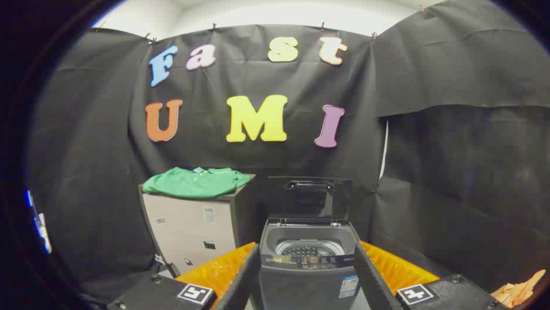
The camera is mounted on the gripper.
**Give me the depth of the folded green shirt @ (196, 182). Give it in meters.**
about 0.58 m

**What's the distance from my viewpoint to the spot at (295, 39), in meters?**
about 1.09 m

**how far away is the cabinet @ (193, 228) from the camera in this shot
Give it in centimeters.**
about 54 cm

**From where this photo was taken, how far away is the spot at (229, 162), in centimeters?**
about 123 cm

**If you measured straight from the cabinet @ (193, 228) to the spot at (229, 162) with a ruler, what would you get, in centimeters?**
about 73 cm

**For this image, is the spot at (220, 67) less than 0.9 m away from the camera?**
no

